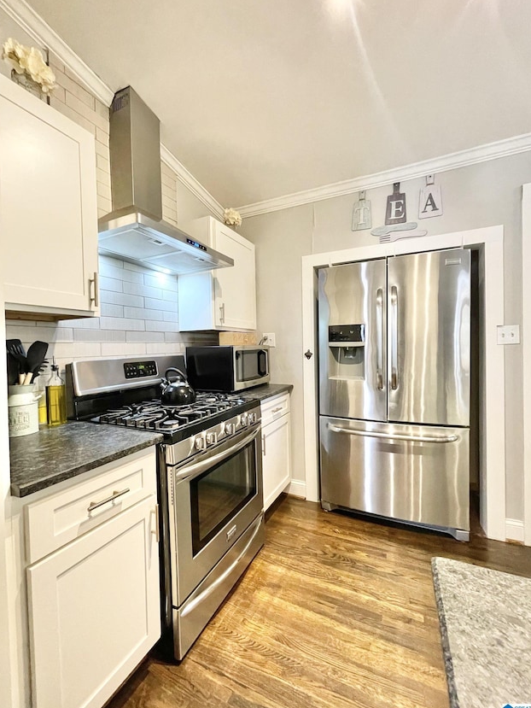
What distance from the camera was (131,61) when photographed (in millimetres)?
1512

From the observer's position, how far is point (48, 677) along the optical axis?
84 cm

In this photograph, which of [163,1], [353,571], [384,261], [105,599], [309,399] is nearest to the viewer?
[105,599]

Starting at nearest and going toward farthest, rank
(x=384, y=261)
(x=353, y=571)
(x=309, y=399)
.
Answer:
(x=353, y=571) → (x=384, y=261) → (x=309, y=399)

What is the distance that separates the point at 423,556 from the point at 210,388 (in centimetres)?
173

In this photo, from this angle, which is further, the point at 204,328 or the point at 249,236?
the point at 249,236

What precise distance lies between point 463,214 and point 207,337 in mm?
2110

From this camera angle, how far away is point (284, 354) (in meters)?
2.67

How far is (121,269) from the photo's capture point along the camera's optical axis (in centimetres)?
186

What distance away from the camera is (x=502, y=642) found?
400 mm

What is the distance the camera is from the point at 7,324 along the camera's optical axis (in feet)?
4.35

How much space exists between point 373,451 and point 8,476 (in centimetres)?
206

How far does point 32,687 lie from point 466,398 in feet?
7.58

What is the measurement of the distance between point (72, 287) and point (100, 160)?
2.95ft

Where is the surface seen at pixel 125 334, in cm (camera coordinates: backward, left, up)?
(-187, 86, 12)

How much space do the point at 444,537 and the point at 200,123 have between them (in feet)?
10.3

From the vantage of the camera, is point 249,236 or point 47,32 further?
point 249,236

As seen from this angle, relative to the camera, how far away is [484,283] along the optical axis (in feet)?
6.66

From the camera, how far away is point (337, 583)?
1.66 m

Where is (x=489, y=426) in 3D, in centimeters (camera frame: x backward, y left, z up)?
(-201, -149, -48)

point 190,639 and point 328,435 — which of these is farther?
point 328,435

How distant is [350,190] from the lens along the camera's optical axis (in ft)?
7.85

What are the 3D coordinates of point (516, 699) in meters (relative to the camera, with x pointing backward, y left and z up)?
(-0.32, -0.27, -0.37)
